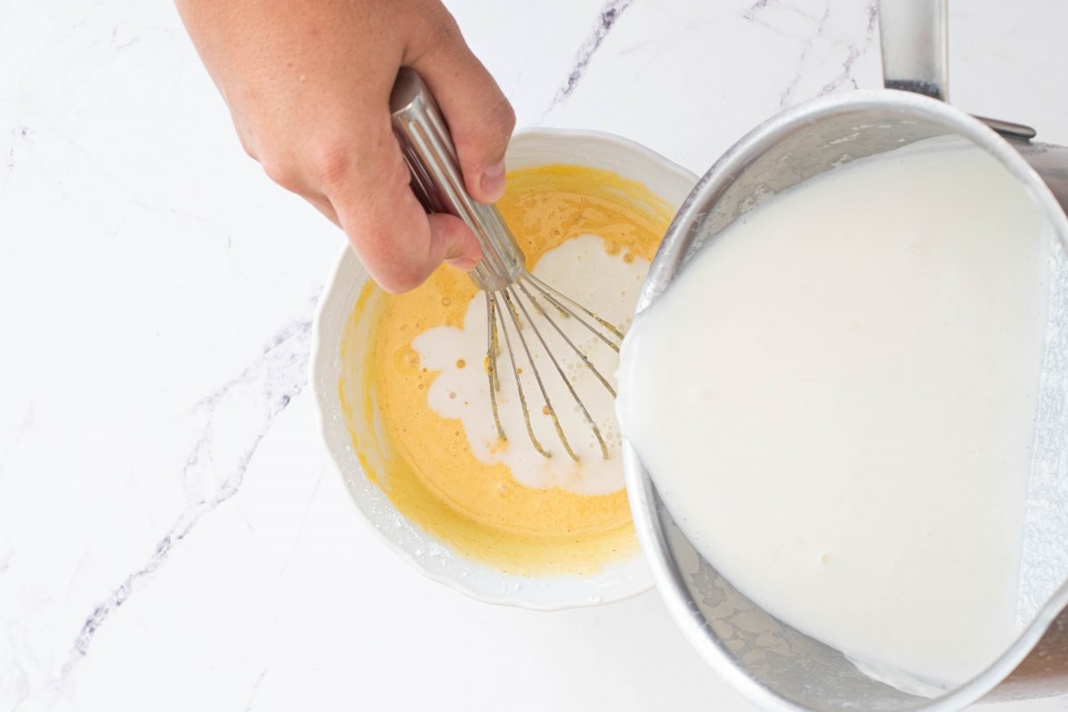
The bowl rim at (390, 541): less than 0.4 m from camera?
(A) Yes (B) No
(B) No
Give me the direct distance from the ceramic mixing bowl at (370, 432) to the bowl rim at (390, 541).
(A) 0.106 m (B) 0.035 m (C) 0.061 m
(C) 0.061 m
Please tell me the depth of the stainless steel whisk at (496, 263) as seen from the camera.
(A) 0.284 m (B) 0.548 m (C) 0.077 m (D) 0.148 m
(B) 0.548 m
Depth to the ceramic mixing bowl at (370, 432), please.
(A) 1.145 m (B) 0.605 m (C) 0.319 m (D) 0.169 m
(B) 0.605 m
